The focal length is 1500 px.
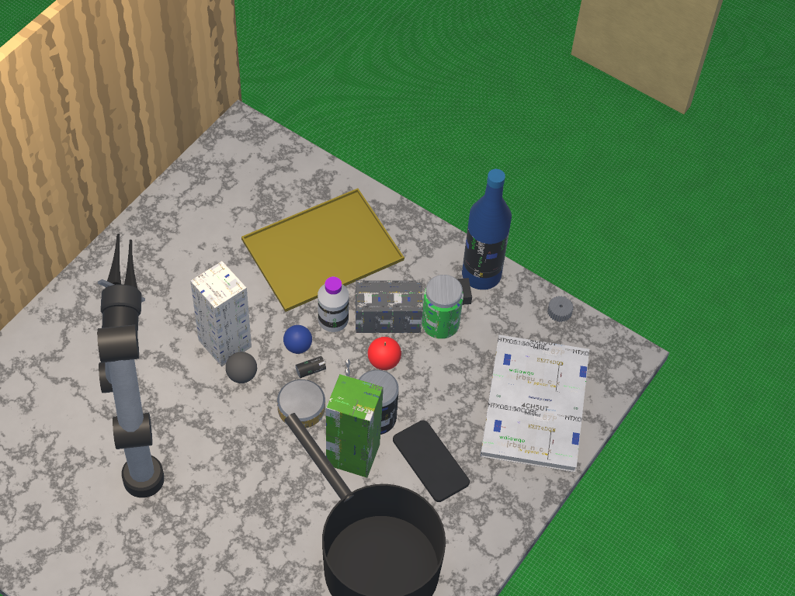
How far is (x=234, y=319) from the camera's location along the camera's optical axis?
8.621 feet

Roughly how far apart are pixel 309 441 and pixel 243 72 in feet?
6.34

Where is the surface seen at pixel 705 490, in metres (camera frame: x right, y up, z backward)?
(0.725, -0.452, -3.539)

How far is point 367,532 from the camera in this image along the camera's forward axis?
254.8cm

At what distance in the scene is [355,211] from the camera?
2919mm

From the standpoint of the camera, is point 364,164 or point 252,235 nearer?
point 252,235

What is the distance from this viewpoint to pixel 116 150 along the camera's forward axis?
2.76m

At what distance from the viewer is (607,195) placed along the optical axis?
4006 millimetres

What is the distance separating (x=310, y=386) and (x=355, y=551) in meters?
0.31

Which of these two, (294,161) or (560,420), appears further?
(294,161)

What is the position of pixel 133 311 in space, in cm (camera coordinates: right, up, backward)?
(-46.5, -2.4, -264.1)

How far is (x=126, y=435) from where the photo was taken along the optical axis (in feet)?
7.92

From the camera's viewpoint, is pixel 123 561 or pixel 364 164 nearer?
pixel 123 561

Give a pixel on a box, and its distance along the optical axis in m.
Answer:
(388, 306), 2.715 m

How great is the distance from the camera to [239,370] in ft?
8.73

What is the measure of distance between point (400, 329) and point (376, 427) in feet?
0.94

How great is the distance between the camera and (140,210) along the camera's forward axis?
290.5 cm

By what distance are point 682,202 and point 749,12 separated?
751 mm
